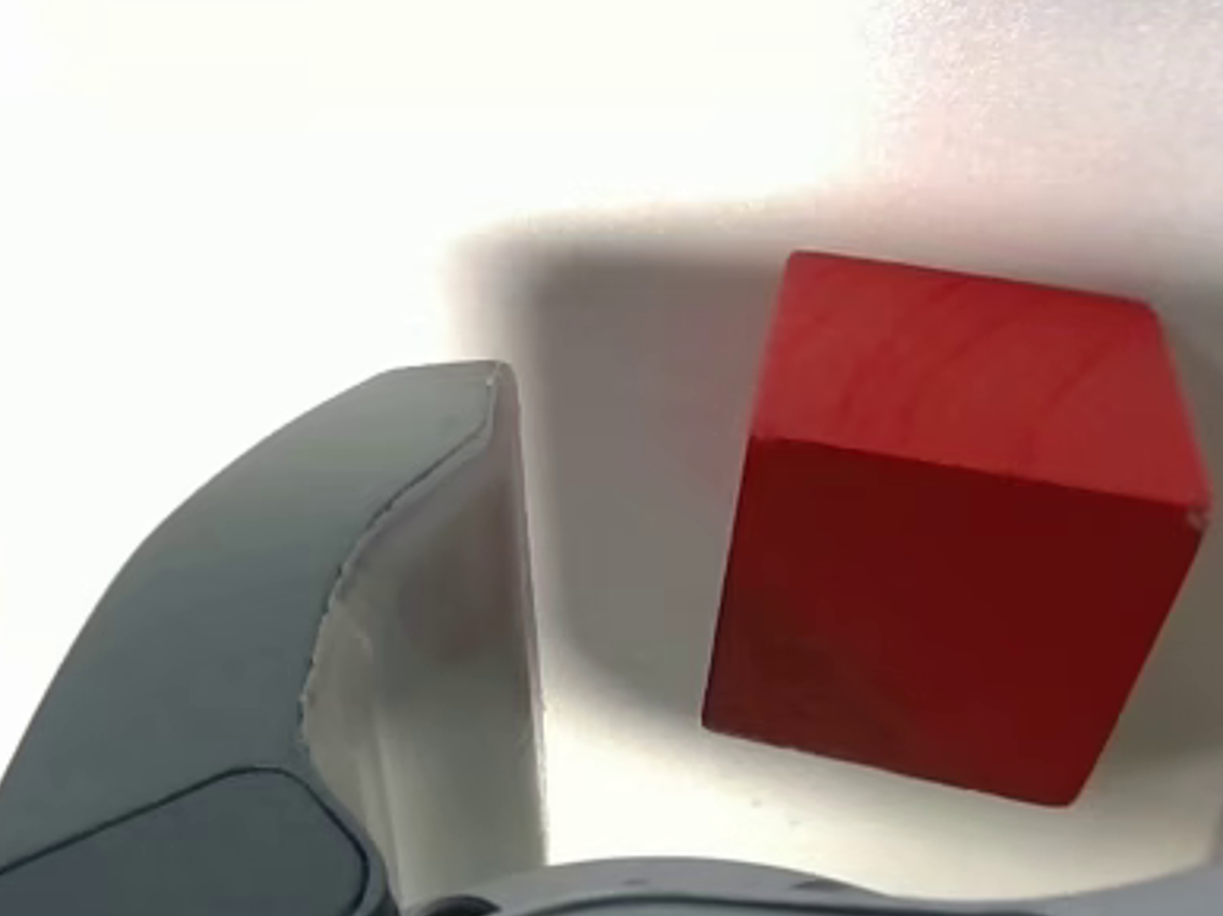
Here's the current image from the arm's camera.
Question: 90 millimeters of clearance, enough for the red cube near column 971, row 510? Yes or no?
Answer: Yes

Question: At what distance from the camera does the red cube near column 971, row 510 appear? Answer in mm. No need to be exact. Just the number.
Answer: 107

